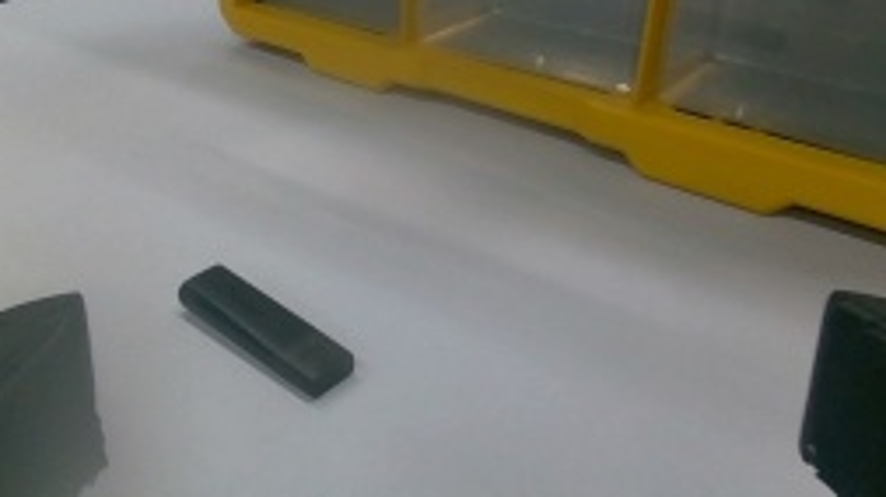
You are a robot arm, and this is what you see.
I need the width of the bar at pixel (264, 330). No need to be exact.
17 millimetres
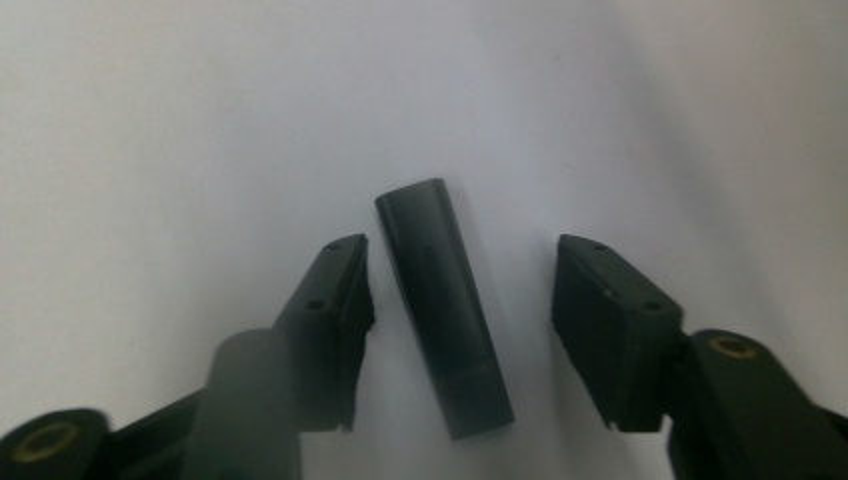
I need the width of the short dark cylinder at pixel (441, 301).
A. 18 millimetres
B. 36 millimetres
A. 18 millimetres
